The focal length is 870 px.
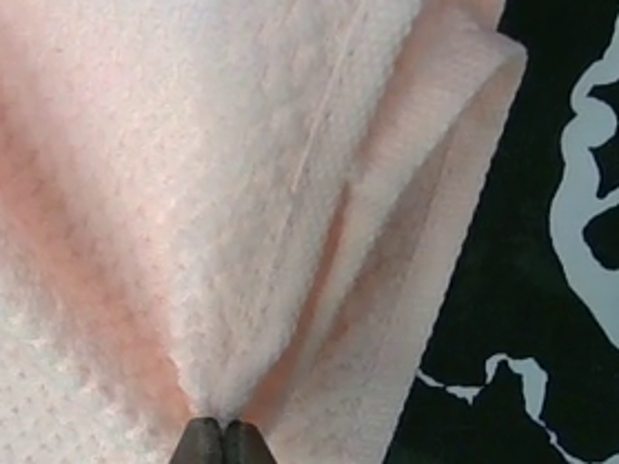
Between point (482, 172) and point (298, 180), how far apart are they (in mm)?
33

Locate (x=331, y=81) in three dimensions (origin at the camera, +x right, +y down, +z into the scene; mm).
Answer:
(3, -21, 129)

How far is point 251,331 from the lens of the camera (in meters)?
0.14

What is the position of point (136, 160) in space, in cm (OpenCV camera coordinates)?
(-2.8, -1.1, 14.3)

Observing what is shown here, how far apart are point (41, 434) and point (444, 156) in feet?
0.30

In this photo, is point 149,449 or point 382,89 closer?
point 382,89

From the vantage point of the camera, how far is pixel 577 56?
140 mm

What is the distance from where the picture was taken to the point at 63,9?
0.14 meters

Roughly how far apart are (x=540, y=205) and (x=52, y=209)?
0.270ft

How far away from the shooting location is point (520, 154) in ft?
0.47

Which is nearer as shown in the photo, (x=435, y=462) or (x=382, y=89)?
(x=382, y=89)

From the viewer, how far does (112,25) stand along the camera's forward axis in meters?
0.14

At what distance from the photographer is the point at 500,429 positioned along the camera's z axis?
0.15m

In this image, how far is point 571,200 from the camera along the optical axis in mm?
143

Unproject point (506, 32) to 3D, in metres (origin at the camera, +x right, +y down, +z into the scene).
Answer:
(0.030, -0.031, 0.142)

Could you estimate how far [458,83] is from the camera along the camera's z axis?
0.13m

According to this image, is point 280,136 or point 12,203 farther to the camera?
point 12,203

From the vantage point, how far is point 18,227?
0.496ft

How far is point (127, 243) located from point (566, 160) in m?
0.07

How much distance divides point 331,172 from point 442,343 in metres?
0.04

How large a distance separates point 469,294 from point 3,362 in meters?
0.09
